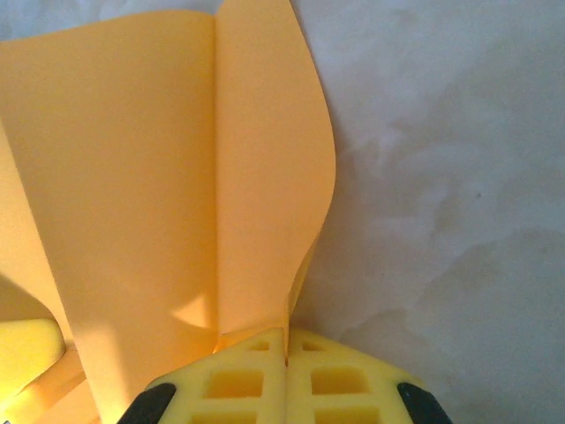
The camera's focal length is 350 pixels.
* **depth at the spot at pixel (199, 240):** 0.104 m.
* **the spot at pixel (232, 276) depth value:** 0.103 m.
* **sensor-to-spot at pixel (501, 125) distance:** 0.070 m.
* **the spot at pixel (196, 85) camera depth:** 0.105 m.
* **the spot at pixel (514, 203) observed depth:** 0.069 m.
* **depth reading for the spot at pixel (139, 359):** 0.099 m.
* **the spot at pixel (397, 174) camera depth:** 0.081 m.
